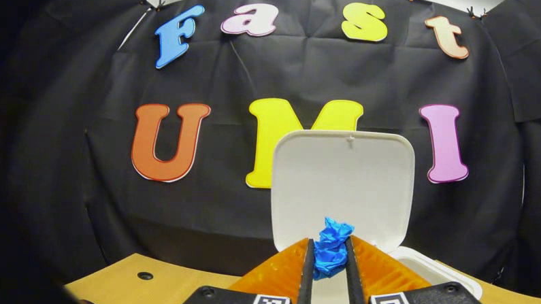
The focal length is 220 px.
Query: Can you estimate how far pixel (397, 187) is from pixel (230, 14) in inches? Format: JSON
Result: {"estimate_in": 33.8}
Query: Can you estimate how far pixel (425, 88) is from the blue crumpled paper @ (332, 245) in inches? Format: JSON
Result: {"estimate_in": 28.0}
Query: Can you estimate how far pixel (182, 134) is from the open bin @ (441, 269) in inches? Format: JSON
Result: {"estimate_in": 27.1}
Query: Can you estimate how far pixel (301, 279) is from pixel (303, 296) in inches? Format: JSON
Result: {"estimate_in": 0.6}
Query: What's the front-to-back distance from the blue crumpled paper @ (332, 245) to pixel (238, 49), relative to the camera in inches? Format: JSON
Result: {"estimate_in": 20.7}
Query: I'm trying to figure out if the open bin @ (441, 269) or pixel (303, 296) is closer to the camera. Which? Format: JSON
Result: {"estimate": "pixel (303, 296)"}
